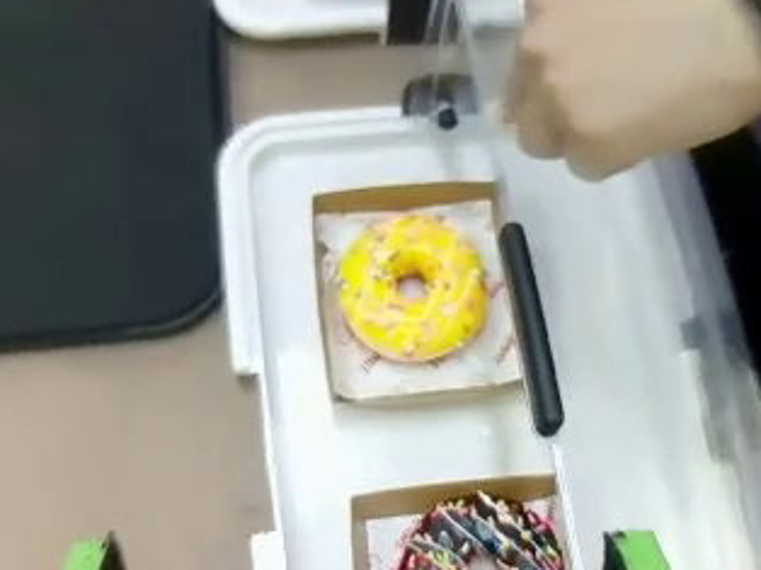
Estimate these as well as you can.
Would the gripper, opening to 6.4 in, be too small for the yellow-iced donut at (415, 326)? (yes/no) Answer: no
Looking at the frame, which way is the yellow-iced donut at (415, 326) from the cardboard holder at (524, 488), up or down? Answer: up
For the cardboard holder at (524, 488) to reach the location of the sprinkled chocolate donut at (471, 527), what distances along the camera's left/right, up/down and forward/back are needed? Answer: 1.3 in left, 0.6 in down and 0.9 in back
